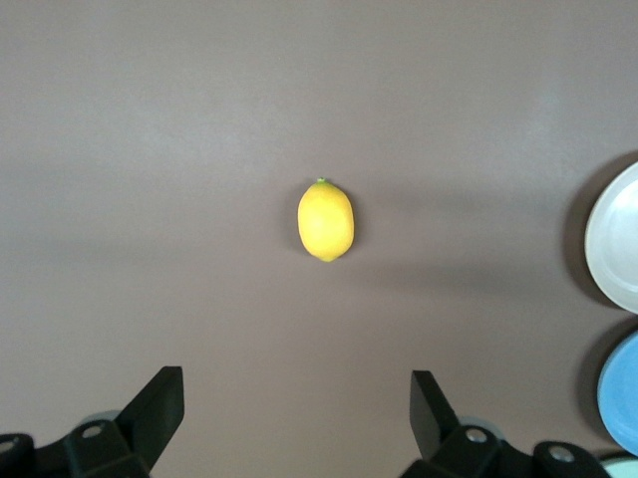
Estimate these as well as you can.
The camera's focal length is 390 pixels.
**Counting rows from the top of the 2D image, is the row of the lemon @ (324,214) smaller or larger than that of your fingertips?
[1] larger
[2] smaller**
2

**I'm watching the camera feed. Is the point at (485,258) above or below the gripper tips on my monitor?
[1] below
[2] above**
2

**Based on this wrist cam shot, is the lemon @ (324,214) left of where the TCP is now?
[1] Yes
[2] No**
2

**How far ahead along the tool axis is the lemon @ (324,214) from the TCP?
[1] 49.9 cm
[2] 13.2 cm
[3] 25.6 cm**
3

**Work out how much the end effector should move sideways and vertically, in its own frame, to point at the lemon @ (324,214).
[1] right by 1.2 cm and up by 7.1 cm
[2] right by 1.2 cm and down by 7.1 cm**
1

